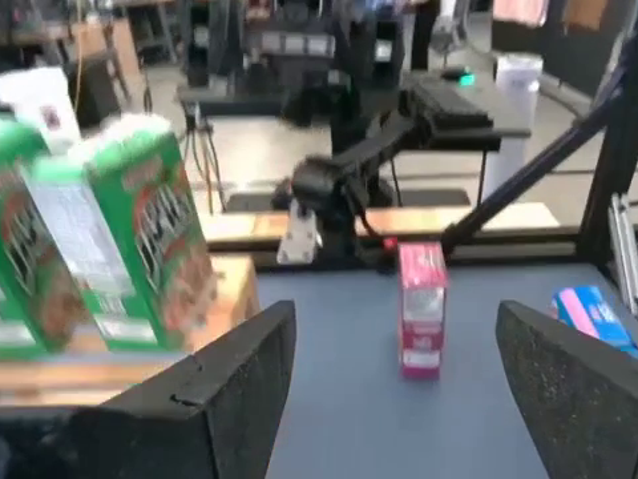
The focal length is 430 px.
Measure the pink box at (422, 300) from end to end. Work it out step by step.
Actual span ~ 13.4 cm
Edge pixels: (422, 244), (424, 377)
Span in the image = sqrt((424 - 422)**2 + (377 - 244)**2) = 133 px
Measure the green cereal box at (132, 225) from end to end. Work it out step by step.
Actual span ~ 12.0 cm
Edge pixels: (89, 138), (185, 330)
Span in the image = sqrt((185 - 89)**2 + (330 - 138)**2) = 215 px
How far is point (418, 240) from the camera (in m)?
0.640
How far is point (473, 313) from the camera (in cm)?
52.2
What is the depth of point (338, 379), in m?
0.446
